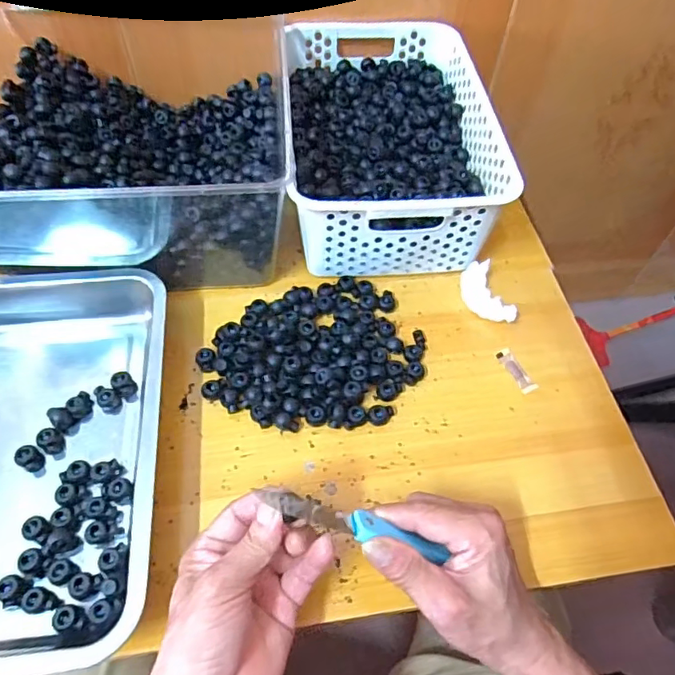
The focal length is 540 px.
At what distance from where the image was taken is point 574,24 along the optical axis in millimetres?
668

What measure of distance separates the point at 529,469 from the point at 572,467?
3.8cm

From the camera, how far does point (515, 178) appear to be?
48.5 centimetres

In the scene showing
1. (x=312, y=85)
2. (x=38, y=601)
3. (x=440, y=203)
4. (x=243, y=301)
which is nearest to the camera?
(x=38, y=601)

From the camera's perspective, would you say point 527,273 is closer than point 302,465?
No

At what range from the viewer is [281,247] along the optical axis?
56.4cm

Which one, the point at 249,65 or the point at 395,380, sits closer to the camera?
the point at 395,380

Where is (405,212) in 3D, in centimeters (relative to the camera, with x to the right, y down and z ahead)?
(5.8, -10.8, 46.8)

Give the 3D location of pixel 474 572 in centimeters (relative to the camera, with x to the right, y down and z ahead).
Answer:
(8.3, 14.1, 32.6)

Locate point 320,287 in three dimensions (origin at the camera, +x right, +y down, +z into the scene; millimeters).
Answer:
(-17, -50, 537)

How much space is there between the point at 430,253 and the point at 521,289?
0.11m

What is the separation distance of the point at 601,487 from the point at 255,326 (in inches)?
12.77

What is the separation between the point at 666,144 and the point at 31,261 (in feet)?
2.93

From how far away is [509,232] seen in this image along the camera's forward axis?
60.5cm

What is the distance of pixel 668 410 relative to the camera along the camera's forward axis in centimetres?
103.4

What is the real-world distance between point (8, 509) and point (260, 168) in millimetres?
365

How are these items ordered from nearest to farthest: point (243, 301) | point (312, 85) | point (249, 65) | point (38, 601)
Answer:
point (38, 601), point (243, 301), point (312, 85), point (249, 65)

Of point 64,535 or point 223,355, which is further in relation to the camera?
point 223,355

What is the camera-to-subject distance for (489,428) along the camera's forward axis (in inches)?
18.45

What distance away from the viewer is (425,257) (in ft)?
1.73

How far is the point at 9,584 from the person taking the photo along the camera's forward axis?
1.233 feet

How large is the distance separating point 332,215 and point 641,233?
785mm

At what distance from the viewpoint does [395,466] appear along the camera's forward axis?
44.6 cm
